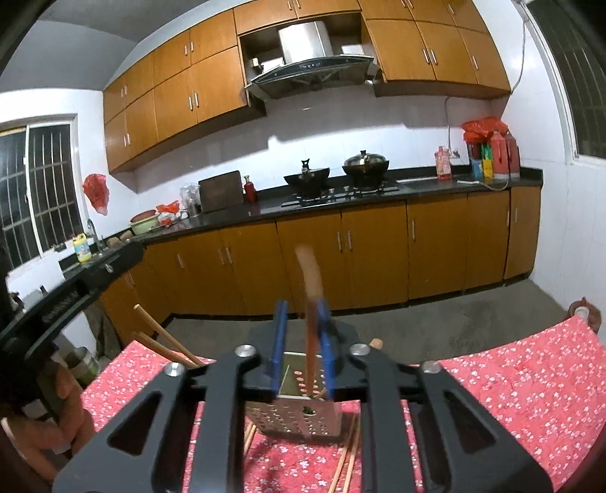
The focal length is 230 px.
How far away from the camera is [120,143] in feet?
5.125

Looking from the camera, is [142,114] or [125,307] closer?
[125,307]

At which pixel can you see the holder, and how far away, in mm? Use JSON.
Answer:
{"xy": [299, 409], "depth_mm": 217}

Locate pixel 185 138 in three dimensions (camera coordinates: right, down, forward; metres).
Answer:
(-1.013, -0.925, 1.682)

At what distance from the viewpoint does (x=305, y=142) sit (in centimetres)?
172.9

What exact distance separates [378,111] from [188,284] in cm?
200.8

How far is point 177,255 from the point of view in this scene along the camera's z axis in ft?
5.159

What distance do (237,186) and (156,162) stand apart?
1045 millimetres

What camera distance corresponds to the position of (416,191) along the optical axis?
1217mm

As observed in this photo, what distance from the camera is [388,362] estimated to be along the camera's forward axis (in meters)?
0.070

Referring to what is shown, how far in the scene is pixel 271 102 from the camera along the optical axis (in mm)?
1654

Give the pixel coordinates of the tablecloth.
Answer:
(530, 386)

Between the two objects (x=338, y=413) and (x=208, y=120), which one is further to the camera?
(x=208, y=120)

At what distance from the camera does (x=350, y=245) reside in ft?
4.444

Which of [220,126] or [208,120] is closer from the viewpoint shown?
[208,120]

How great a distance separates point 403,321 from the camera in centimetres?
134.0

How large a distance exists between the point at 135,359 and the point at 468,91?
7.978 ft

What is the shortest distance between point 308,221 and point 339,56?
1.069 metres

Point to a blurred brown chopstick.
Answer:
(311, 288)

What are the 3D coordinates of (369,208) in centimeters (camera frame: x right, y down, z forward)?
(37.6, -21.3, 126.5)
